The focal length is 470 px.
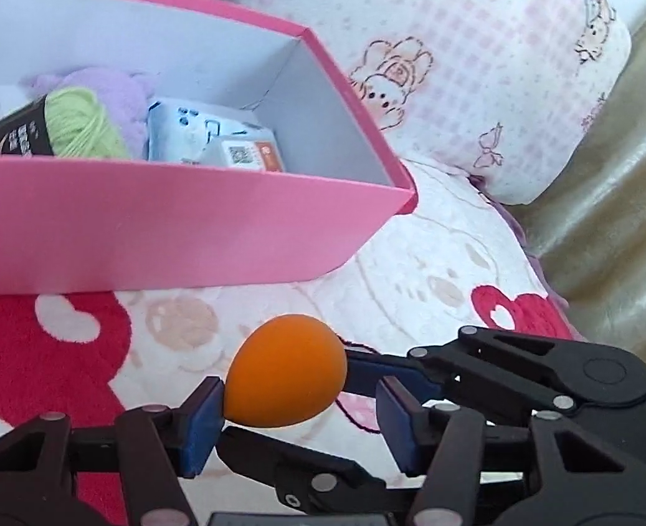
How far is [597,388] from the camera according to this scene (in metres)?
0.141

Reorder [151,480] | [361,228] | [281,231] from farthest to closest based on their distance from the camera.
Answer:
[361,228] > [281,231] > [151,480]

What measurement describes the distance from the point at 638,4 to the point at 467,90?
1.971 feet

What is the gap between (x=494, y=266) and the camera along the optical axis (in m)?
0.527

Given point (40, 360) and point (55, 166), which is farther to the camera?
point (40, 360)

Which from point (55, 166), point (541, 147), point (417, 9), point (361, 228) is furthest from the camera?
point (541, 147)

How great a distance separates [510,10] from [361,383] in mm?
495

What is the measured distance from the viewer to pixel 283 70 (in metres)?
0.415

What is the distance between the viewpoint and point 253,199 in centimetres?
24.2

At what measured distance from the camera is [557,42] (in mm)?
516

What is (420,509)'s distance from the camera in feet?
0.206

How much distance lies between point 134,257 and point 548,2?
21.81 inches

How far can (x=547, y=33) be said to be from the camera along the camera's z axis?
0.500 meters

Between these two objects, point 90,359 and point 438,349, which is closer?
point 438,349

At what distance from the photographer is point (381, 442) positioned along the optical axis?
0.980ft

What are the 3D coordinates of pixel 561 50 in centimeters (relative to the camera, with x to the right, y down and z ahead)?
(32.8, -29.1, 52.7)

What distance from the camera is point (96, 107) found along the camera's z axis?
206 mm

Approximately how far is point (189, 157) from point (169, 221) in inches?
4.95

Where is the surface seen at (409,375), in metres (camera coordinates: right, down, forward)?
(0.033, 0.042, 0.171)

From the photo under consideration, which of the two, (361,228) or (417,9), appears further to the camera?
(417,9)

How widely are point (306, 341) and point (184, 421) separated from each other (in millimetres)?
58

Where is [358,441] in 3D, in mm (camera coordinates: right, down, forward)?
(24, 117, 290)

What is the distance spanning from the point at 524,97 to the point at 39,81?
57.4cm
